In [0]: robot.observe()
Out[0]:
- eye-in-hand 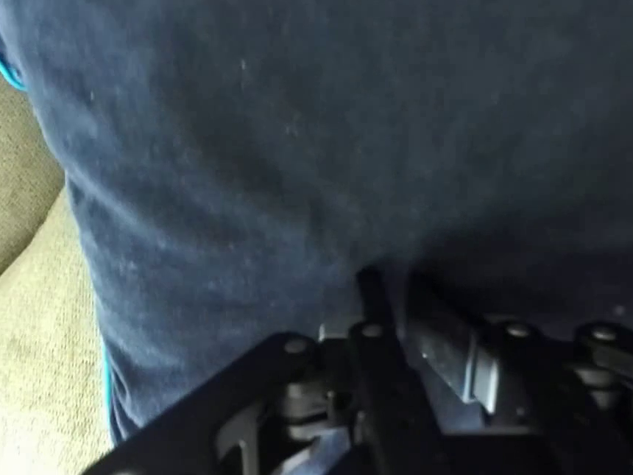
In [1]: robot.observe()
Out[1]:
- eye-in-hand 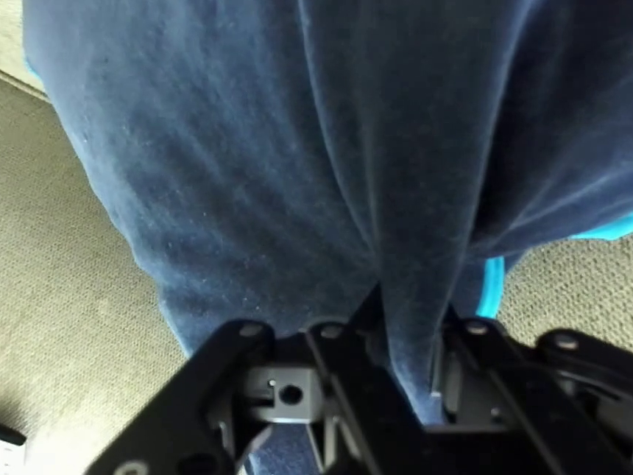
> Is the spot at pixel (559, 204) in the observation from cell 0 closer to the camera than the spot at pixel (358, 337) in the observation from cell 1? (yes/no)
no
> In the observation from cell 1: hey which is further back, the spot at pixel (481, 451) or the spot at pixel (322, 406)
the spot at pixel (322, 406)
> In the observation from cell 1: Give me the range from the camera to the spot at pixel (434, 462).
7.7 centimeters
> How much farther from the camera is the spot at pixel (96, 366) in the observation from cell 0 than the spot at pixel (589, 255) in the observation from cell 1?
7.3 centimeters
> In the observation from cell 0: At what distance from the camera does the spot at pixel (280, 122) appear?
14.5 centimeters
